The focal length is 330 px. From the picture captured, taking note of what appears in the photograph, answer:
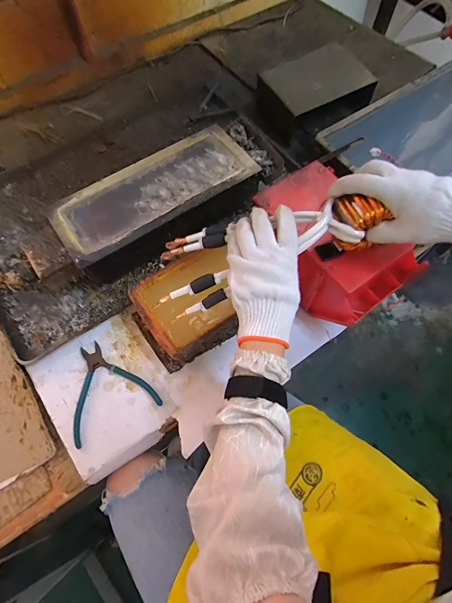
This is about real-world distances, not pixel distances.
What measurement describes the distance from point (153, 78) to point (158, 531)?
939mm

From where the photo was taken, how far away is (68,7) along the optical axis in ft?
2.329

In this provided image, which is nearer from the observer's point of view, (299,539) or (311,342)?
(299,539)

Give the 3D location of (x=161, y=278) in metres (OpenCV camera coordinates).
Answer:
(-0.098, -0.036, 0.509)

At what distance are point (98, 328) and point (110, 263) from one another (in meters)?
0.109

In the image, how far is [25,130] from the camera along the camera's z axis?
736mm

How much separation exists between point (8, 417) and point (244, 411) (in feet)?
1.335

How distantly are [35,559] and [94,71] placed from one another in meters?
1.407

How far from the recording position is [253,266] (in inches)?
14.40

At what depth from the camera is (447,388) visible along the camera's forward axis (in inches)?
54.35

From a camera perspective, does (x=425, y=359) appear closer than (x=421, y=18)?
No

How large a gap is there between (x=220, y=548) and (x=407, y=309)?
56.68 inches

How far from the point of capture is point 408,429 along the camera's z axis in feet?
4.074

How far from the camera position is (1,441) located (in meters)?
0.490

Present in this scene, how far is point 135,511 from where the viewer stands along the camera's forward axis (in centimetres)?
44.6

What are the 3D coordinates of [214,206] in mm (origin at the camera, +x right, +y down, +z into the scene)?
(-20, -159, 555)

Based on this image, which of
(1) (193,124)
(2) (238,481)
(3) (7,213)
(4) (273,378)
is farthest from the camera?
(1) (193,124)

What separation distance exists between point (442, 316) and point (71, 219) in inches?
58.75

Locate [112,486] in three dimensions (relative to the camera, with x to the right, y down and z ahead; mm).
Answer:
(-163, 266, 479)

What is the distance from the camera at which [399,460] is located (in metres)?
1.216

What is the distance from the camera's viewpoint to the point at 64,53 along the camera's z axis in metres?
0.766

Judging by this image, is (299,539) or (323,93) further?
(323,93)

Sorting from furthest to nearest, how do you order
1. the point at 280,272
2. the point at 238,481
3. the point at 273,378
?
1. the point at 280,272
2. the point at 273,378
3. the point at 238,481
